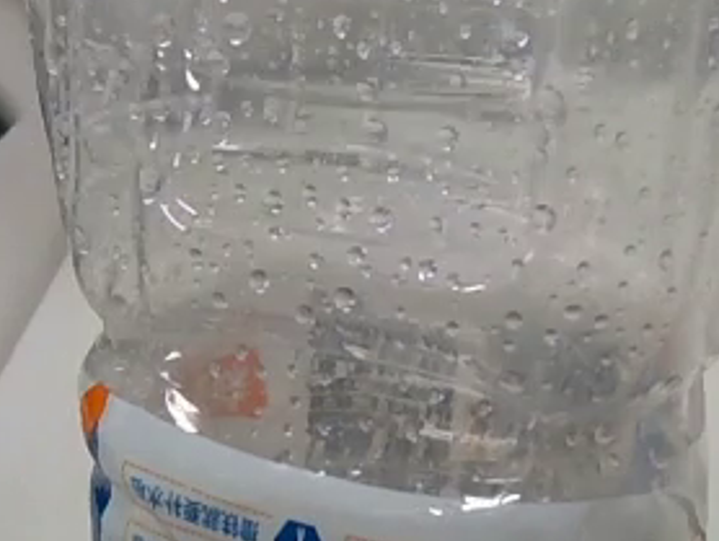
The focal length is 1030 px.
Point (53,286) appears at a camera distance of 0.920 m.
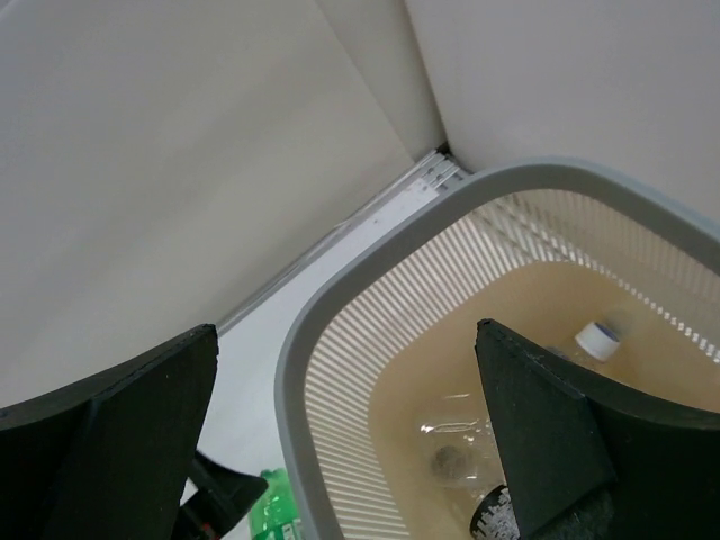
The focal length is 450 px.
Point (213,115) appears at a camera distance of 0.635 m.
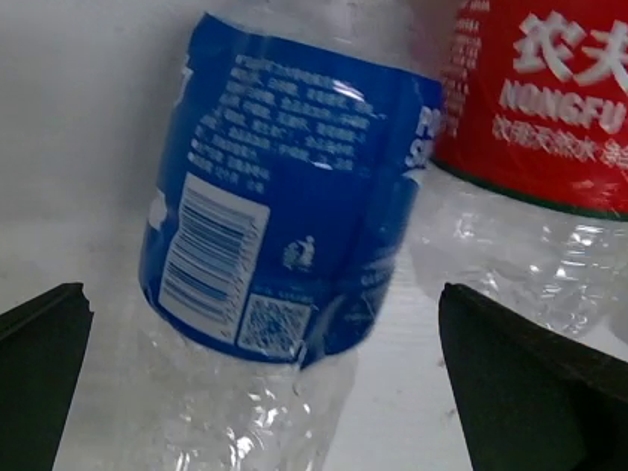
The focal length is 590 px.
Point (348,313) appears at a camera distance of 0.136 m.
